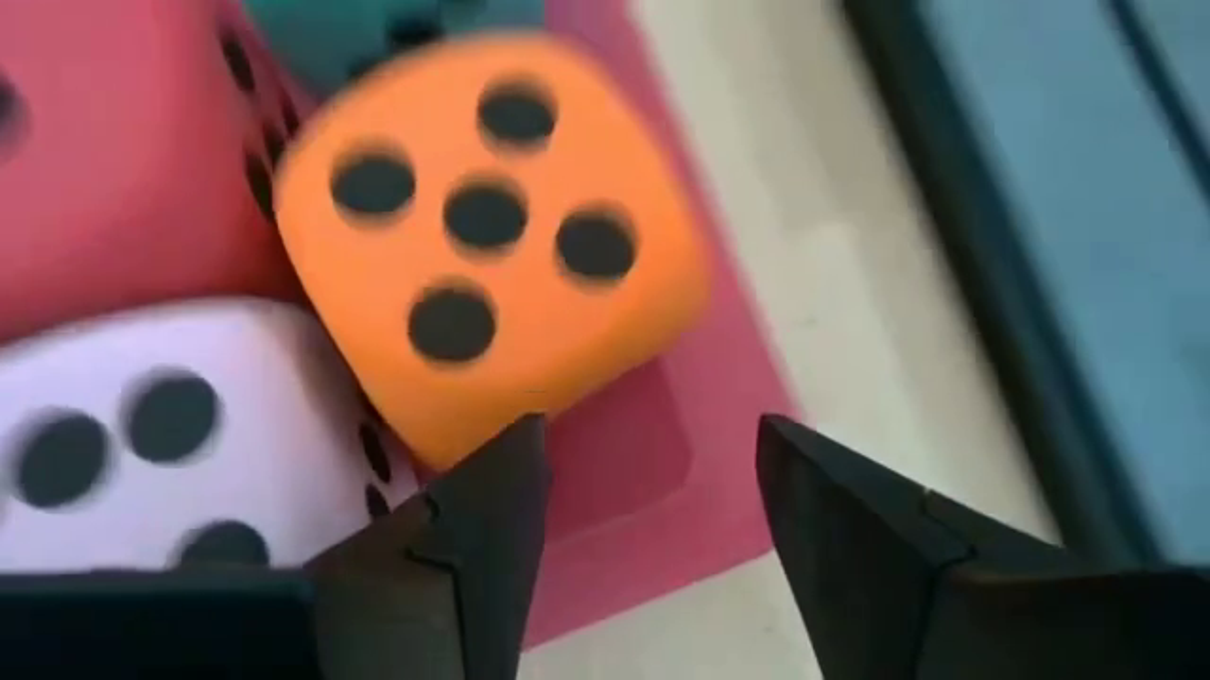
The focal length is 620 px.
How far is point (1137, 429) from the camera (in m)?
0.21
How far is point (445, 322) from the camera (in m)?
0.12
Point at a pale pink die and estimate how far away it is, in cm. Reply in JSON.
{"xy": [154, 435], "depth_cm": 11.0}
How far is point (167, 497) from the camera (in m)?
0.11
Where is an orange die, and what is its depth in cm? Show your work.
Pixel: (481, 225)
Edge pixels: (390, 63), (585, 391)
Span in pixels = √((585 − 390)² + (391 − 63)²) = 382 px
Physical span ≈ 8.2 cm
Distance = focal length × physical span / span in pixels = 620 × 8.2 / 382 = 13.3 cm
